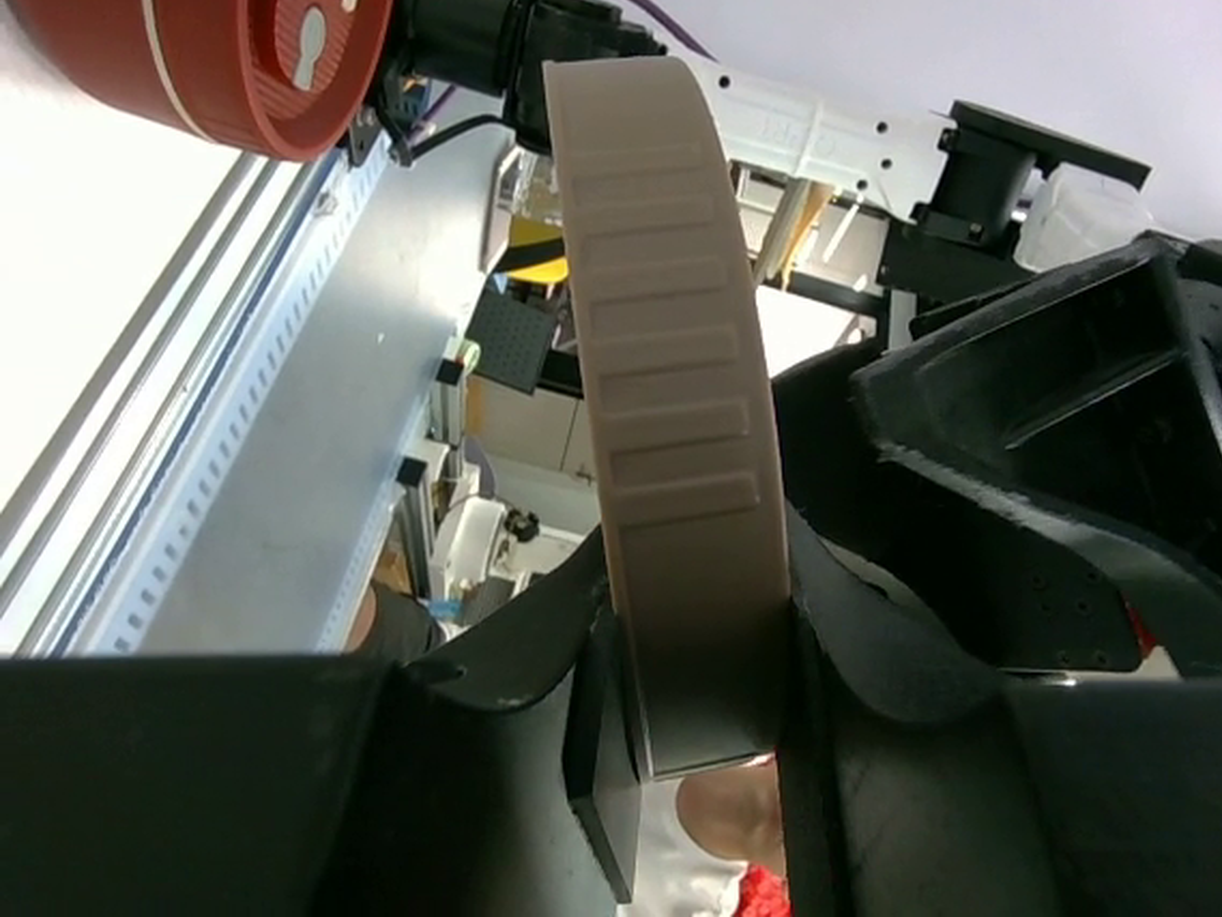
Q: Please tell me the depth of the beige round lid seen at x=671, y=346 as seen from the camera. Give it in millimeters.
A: Approx. 89 millimeters
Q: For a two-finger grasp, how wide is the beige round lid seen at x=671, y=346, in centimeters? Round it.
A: Approx. 2 centimeters
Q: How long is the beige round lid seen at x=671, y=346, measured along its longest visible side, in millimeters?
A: Approx. 88 millimeters
